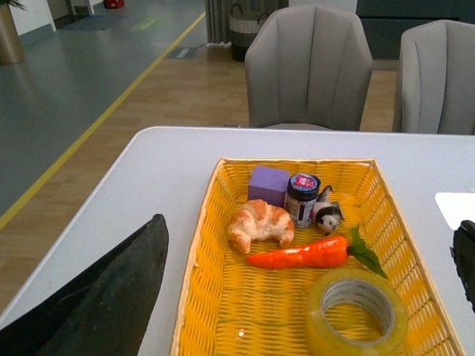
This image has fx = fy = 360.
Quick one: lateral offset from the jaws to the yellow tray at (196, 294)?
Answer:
97 millimetres to the left, approximately.
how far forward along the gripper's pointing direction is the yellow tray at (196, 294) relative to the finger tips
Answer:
Around 190 millimetres to go.
